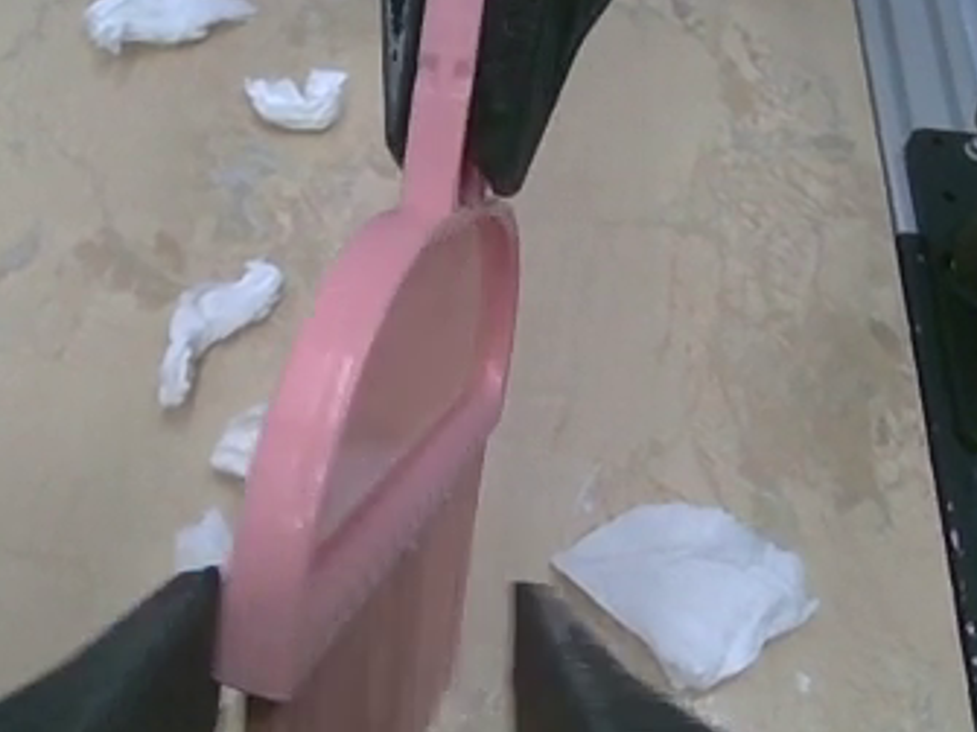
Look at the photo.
how far from the pink brush near column 345, row 578 are the gripper tips right now
=> Approximately 4 millimetres
